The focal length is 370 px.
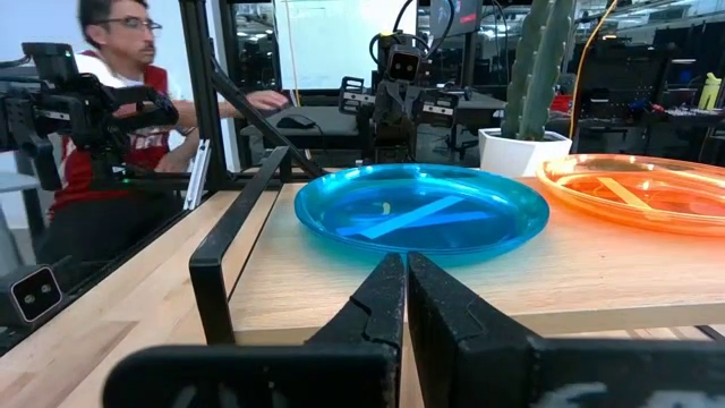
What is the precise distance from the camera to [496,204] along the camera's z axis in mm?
258

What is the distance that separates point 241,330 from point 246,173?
0.742 meters

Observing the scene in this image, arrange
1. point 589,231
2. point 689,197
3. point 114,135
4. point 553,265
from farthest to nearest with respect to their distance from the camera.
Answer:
point 114,135
point 689,197
point 589,231
point 553,265

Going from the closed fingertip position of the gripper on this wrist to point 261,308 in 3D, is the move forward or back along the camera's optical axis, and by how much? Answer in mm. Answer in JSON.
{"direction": "forward", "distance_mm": 46}

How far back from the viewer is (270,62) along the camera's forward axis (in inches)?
142.72

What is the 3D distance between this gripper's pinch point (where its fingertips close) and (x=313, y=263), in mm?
94

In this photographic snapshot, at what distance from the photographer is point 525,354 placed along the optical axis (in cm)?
4.0

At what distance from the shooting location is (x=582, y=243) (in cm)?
21.4

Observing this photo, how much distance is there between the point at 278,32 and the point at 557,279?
382.7 centimetres

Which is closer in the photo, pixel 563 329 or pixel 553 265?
pixel 563 329

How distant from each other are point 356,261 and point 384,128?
55.9cm

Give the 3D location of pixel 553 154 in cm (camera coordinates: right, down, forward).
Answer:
(27.2, -7.4, 55.1)

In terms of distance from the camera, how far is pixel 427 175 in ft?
0.964

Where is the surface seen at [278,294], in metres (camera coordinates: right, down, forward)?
(-0.043, 0.041, 0.167)

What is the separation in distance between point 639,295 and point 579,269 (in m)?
0.027

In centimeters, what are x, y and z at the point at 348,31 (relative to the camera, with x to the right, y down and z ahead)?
(-21.9, -160.0, 340.4)

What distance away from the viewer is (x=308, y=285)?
0.573ft

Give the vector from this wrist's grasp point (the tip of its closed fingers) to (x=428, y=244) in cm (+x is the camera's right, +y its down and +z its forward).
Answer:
(2.2, 0.5, 10.2)

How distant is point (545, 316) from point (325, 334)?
128 mm

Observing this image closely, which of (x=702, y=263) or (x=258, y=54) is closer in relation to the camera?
(x=702, y=263)

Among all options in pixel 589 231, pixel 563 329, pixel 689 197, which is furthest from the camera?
pixel 689 197

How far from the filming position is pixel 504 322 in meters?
0.065

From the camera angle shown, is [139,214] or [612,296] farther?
[139,214]

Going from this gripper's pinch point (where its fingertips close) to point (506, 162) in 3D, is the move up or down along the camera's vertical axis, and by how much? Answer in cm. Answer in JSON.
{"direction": "up", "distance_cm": 8.1}

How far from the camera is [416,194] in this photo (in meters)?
0.280

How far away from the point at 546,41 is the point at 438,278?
0.530 m

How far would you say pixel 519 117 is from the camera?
1.836 ft
